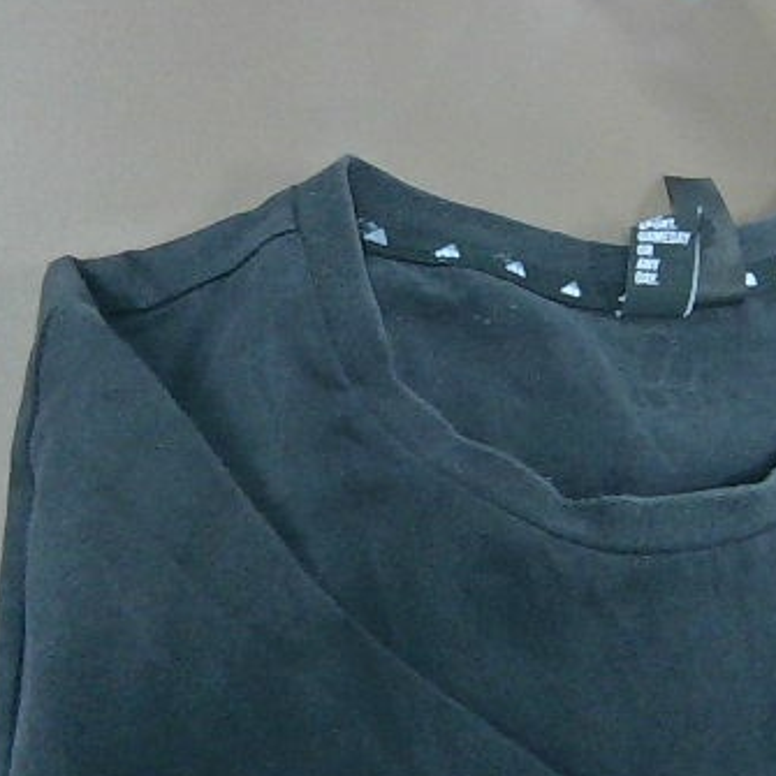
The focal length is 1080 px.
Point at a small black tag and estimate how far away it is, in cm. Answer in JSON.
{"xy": [663, 249], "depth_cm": 32.3}
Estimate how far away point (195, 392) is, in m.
0.272
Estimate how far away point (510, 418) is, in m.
0.299
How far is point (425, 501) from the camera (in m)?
0.280
